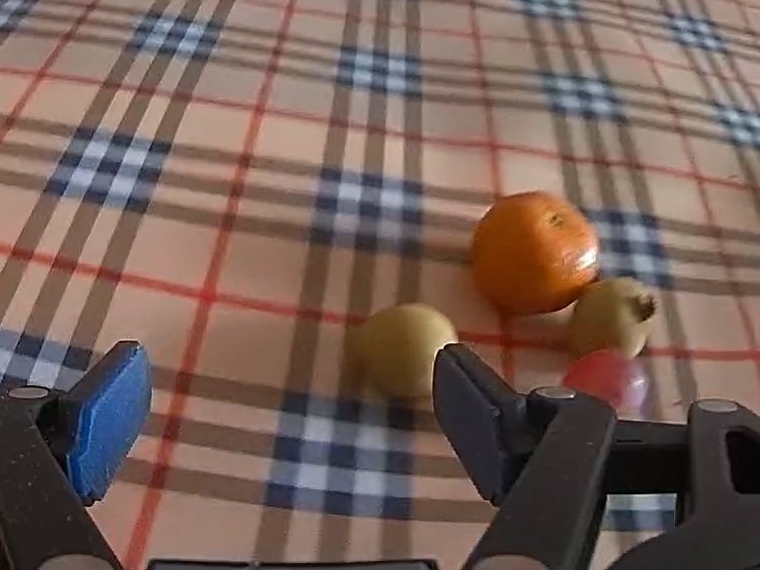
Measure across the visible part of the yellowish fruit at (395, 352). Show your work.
Real span ≈ 2.8 cm
Endpoints: (377, 389), (420, 304)
Apparent span = sqrt((420 - 377)^2 + (389 - 304)^2) = 95 px
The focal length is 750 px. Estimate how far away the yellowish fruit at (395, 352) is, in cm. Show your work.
Distance from the camera = focal length * real span / apparent span = 750 * 2.8 / 95 = 22.1 cm
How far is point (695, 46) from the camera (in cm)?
39.9
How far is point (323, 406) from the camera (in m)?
0.212
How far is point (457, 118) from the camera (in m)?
0.324
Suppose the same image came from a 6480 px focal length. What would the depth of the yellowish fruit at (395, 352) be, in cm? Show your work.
Distance from the camera = focal length * real span / apparent span = 6480 * 2.8 / 95 = 191.0 cm
